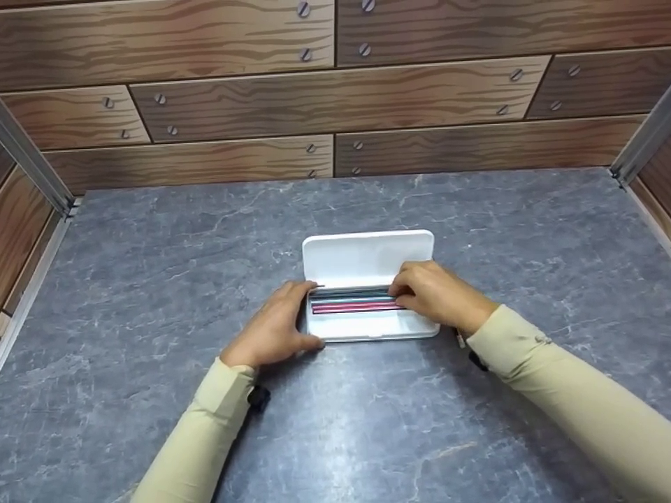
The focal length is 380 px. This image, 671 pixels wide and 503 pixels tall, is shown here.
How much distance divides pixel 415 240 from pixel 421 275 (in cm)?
8.5

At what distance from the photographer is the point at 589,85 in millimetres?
697

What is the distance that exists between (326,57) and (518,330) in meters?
0.484

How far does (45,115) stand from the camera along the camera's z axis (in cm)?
64.1

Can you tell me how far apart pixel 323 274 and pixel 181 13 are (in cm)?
44.8

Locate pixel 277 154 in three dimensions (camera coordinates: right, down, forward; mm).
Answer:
(-116, -195, 753)

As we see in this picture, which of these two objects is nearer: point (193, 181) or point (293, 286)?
point (293, 286)

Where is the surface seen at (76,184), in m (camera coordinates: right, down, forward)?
(-0.560, -0.146, 0.768)

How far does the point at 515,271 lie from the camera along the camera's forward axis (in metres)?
0.678

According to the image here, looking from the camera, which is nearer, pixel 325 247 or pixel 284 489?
pixel 284 489

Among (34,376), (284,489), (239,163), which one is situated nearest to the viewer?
(284,489)

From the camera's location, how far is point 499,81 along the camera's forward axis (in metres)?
0.676

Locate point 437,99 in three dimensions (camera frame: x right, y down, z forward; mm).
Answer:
(180, -271, 691)

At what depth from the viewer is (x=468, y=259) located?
689 millimetres

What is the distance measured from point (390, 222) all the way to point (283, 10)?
39.6cm

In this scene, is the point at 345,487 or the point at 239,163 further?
the point at 239,163

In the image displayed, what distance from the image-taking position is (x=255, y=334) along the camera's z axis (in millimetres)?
490

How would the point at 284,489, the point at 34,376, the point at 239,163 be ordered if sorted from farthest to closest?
1. the point at 239,163
2. the point at 34,376
3. the point at 284,489

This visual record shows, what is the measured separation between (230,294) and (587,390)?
1.606 ft

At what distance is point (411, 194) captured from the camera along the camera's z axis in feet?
2.546

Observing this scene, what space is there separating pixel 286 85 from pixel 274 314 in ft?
1.278

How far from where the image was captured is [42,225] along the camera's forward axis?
2.433 feet

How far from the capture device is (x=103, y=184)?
775 mm
